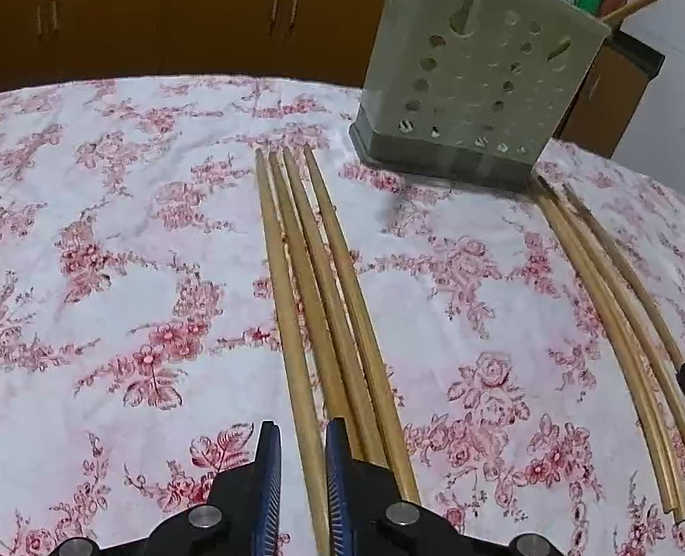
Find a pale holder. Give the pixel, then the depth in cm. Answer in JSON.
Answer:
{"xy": [477, 78], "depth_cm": 22.4}

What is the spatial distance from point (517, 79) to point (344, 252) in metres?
0.16

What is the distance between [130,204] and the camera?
19.1cm

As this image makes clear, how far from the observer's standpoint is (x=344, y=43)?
1249 mm

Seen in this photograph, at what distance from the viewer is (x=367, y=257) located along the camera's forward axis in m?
0.20

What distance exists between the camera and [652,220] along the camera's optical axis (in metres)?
0.37

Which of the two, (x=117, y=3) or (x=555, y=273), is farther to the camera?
(x=117, y=3)

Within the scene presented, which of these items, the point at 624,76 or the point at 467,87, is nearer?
the point at 467,87

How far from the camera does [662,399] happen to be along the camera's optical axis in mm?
181

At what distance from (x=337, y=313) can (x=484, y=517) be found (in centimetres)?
9.5

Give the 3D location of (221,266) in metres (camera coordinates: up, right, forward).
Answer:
(0.006, -0.051, 0.175)

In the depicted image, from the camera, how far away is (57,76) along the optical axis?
1.08 meters

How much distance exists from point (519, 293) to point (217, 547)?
0.19 meters

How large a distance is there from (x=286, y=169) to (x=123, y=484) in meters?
0.19

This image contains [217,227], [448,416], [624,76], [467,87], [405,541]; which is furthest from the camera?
[624,76]

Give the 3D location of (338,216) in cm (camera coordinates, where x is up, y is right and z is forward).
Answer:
(3.2, -0.2, 21.8)

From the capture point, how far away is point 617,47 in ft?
4.27

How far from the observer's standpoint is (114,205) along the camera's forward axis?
0.619 ft
